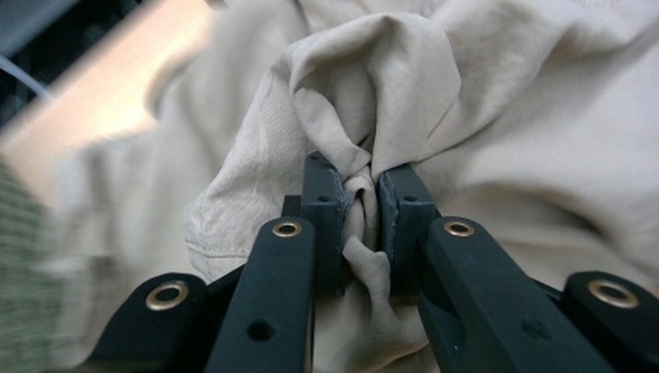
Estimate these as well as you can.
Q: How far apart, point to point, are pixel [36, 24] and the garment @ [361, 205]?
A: Approx. 196.1 centimeters
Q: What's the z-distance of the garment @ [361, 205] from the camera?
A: Approx. 10.3 centimeters
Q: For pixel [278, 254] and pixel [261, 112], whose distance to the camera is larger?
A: Pixel [261, 112]
